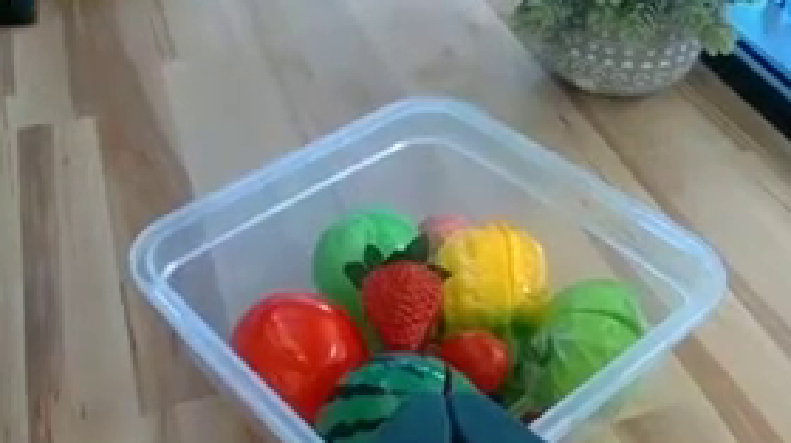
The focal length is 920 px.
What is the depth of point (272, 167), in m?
0.379
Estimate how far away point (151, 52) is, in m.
0.588
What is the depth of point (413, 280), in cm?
35.9
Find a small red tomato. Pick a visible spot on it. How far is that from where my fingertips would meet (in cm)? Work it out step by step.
Where the fingertips would meet: pixel (450, 432), depth ≈ 10.9 cm
Small red tomato: pixel (473, 351), depth ≈ 34.5 cm
Forward = object depth - fingertip depth = 34.5 - 10.9 = 23.6 cm
Right of the fingertips ≈ 3.1 cm
Down from the fingertips ≈ 1.0 cm
Total distance = √(forward² + right² + down²) = √(23.6² + 3.1² + 1.0²) = 23.8 cm
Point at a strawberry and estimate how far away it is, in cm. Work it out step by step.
Position in the image: (396, 280)
Edge pixels: (388, 254), (426, 340)
Apparent size = √((426 - 388)² + (340 - 254)²) = 94 px
Actual size ≈ 3.7 cm
Distance = focal length · actual size / apparent size = 920 · 3.7 / 94 = 36.2 cm
